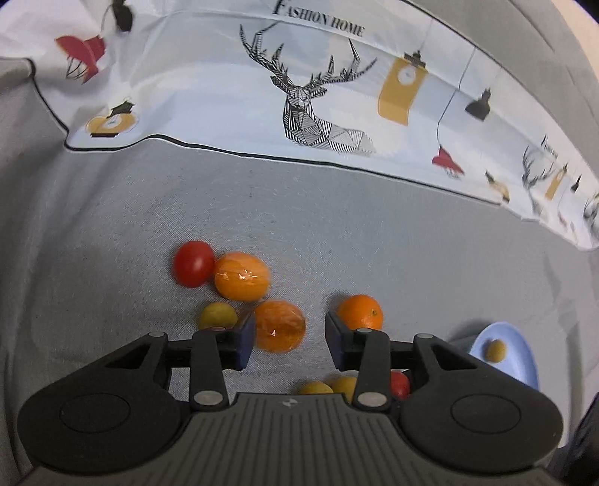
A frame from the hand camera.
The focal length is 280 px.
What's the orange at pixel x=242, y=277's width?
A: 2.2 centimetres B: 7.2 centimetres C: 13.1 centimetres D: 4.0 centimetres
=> D
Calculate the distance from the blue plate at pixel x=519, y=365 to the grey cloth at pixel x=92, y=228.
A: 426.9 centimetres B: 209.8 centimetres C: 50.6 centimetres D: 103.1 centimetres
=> C
